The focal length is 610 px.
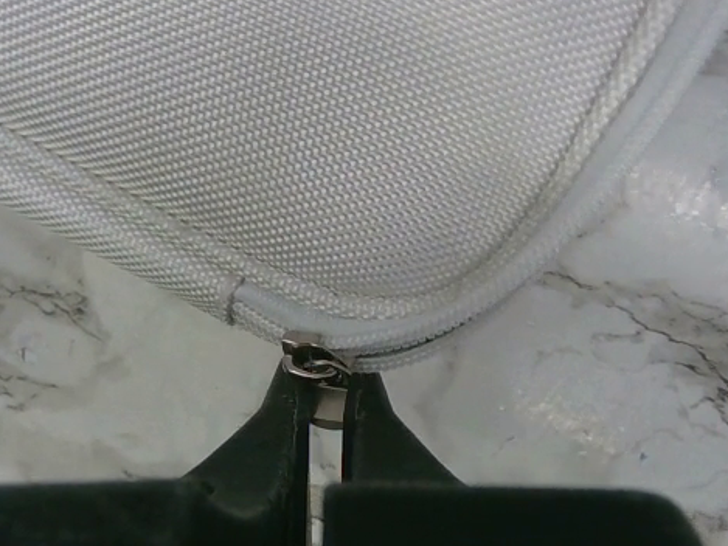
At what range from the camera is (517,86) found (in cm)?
10.4

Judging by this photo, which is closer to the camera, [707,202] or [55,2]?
[55,2]

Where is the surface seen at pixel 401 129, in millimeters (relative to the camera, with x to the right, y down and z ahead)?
(6, -25, 106)

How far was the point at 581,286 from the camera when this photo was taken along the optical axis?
19.4cm

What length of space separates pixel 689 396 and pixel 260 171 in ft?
0.53

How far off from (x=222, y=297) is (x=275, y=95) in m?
0.04

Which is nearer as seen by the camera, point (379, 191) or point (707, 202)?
point (379, 191)

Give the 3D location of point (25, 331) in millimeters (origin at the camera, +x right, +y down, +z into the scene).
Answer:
(-126, 22, 224)

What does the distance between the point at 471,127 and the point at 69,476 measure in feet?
0.69

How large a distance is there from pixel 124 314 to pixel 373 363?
131 millimetres

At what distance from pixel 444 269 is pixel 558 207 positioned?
2.2 cm

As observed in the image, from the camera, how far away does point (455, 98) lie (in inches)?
4.12

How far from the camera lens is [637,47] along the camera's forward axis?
0.329 ft

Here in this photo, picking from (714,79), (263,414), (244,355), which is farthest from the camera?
(244,355)

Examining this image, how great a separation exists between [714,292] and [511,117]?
0.406 ft

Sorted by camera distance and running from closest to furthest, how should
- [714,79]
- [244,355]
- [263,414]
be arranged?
[263,414], [714,79], [244,355]

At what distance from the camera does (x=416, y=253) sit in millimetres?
109

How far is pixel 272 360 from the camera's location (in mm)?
212

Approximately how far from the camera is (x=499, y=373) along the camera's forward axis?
202 millimetres

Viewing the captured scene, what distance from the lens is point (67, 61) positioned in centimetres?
10.9

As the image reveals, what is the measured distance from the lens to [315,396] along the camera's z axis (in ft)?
0.38

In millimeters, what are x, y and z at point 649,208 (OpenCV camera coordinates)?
(88, -20, 188)
